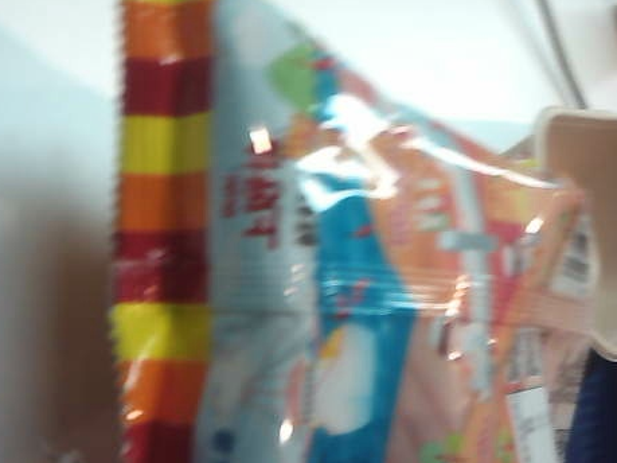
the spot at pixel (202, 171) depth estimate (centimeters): 10
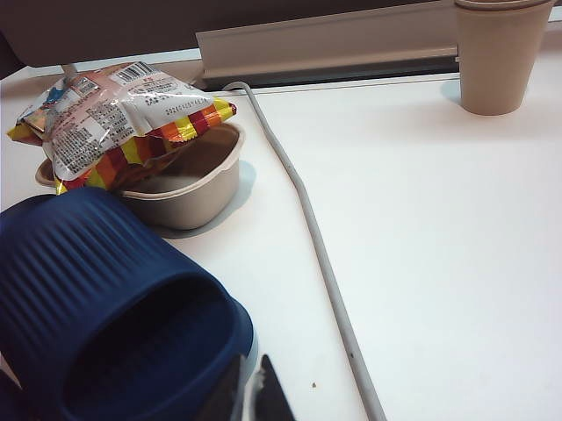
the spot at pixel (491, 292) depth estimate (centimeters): 23
